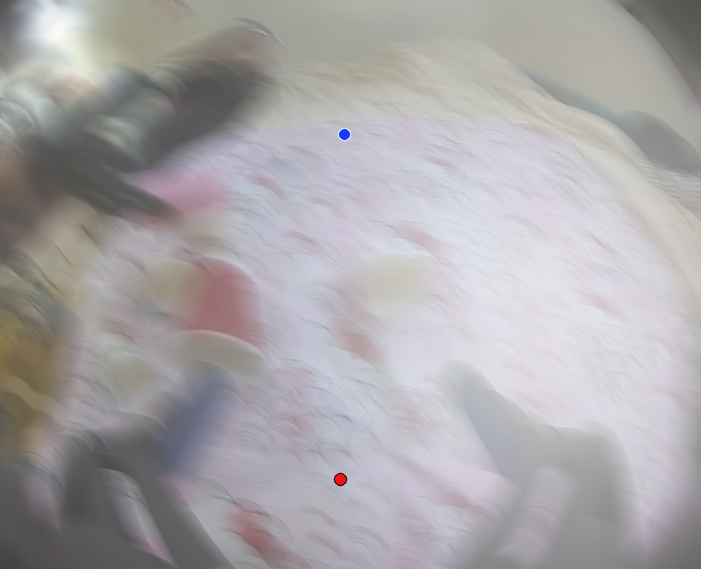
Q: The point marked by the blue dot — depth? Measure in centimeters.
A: 59.2 cm
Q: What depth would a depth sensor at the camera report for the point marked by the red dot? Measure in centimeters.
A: 18.5 cm
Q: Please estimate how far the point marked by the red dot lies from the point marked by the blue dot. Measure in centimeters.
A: 68.0 cm
